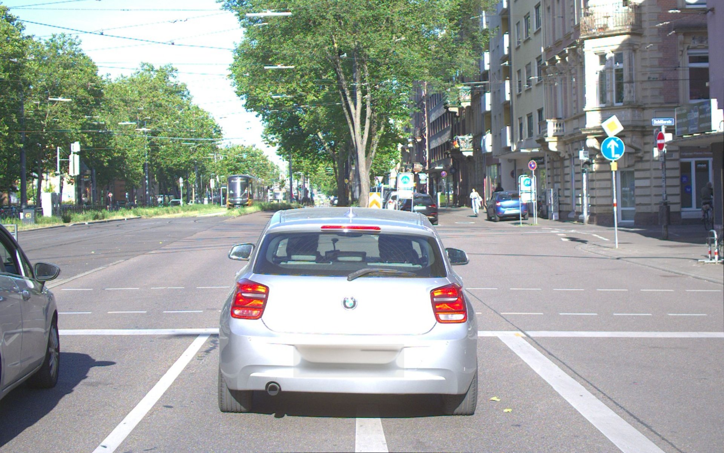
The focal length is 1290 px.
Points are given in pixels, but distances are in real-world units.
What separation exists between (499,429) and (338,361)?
50.3 inches

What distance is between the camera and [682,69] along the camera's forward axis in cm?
5204

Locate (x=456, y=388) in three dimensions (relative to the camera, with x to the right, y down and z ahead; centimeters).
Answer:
(62, 106, 829)

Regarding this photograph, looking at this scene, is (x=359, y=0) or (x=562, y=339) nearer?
(x=562, y=339)

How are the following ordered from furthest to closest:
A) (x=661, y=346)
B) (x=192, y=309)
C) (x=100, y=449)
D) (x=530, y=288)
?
1. (x=530, y=288)
2. (x=192, y=309)
3. (x=661, y=346)
4. (x=100, y=449)

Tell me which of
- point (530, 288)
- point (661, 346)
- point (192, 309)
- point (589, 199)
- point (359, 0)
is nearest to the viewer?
point (661, 346)

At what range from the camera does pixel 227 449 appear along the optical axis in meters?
7.88

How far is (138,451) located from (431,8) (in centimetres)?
6214

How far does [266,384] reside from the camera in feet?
27.3

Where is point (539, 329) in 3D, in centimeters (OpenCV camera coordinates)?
(203, 121, 1458)

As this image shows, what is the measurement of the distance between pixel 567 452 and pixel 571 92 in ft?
184

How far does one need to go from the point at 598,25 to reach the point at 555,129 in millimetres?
9956

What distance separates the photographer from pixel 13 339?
811 centimetres

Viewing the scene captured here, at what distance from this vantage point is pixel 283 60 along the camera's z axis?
7226 cm

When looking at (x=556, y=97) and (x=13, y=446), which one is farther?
(x=556, y=97)

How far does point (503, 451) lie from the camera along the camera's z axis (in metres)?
7.84

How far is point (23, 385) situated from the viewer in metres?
8.51

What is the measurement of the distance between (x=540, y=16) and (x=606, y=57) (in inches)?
723

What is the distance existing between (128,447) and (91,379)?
2780 mm

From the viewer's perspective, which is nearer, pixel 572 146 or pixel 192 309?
pixel 192 309

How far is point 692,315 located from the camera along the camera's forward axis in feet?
53.9

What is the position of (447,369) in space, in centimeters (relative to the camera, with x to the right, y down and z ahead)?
(56, 93, 821)

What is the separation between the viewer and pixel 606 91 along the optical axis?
2083 inches
